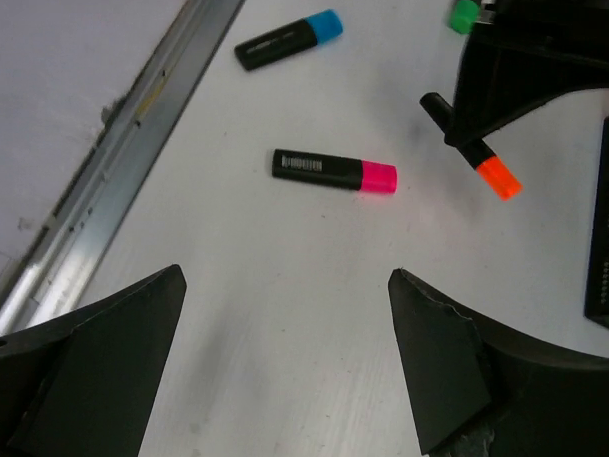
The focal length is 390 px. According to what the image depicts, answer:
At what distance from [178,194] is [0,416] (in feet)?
0.801

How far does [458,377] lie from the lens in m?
0.086

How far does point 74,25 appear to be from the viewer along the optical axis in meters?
0.311

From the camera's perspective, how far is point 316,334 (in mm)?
291

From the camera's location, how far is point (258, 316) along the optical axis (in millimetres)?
283

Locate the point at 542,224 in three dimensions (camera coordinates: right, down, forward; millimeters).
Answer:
(236, -4, 387)

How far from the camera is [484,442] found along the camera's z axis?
7.4 centimetres

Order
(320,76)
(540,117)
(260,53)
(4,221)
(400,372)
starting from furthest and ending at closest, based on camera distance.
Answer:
(540,117) > (320,76) > (260,53) > (400,372) > (4,221)

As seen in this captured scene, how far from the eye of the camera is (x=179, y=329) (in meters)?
0.266

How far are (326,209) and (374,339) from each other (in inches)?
4.34

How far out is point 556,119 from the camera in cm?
43.9

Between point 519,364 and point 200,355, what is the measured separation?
0.236 m

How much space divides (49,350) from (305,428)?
23.3 cm

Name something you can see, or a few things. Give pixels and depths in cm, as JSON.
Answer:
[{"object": "blue-capped highlighter", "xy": [286, 42], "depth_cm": 35.0}, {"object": "pink-capped highlighter", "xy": [337, 171], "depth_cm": 32.2}, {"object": "orange-capped highlighter", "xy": [482, 165], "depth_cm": 28.6}, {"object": "metal rail", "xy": [121, 159], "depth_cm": 29.7}]

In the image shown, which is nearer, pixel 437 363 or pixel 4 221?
pixel 437 363

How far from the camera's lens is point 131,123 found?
1.009 feet

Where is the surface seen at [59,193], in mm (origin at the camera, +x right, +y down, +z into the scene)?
(-170, -24, 268)

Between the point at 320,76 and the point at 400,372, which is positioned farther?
the point at 320,76
